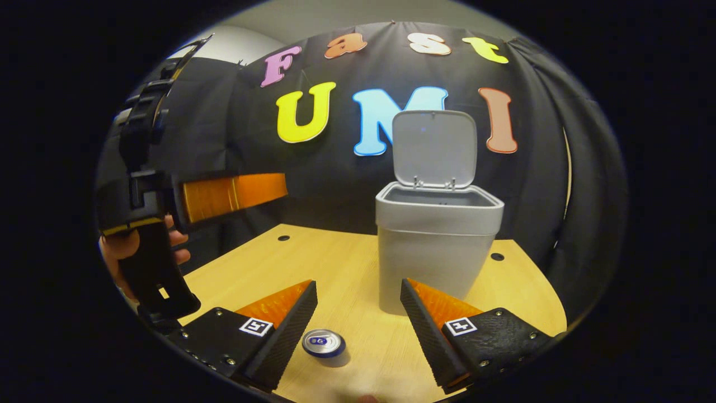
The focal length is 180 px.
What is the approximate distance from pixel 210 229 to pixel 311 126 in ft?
2.788

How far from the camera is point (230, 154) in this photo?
735 millimetres

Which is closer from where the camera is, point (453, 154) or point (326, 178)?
point (453, 154)

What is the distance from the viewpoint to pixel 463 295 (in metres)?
0.261

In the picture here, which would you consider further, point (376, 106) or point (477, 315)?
point (376, 106)

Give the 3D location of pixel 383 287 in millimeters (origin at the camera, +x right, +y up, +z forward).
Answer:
(43, -175, 309)

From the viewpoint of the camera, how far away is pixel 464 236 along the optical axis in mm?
222

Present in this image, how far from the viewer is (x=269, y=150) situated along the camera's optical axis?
2.375 ft

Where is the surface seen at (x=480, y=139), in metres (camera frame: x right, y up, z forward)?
(0.421, 0.272, 0.479)

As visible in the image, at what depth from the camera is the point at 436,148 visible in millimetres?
359

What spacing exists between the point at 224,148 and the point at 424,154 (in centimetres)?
96.6

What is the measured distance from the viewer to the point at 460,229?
0.723 ft

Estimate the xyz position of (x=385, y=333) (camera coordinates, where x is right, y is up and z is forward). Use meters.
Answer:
(0.047, -0.273, 0.257)

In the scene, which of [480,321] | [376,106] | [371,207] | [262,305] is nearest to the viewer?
[480,321]

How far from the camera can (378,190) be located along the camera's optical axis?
2.109ft

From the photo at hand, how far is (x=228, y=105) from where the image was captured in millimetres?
624

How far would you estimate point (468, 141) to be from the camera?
1.054 feet

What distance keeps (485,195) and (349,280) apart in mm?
396

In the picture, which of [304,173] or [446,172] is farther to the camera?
[304,173]

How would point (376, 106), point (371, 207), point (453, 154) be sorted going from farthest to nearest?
point (371, 207) > point (376, 106) > point (453, 154)

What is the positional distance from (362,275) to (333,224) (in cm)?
35.0

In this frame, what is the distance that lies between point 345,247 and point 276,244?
0.283m

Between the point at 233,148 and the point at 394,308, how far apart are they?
105.4cm
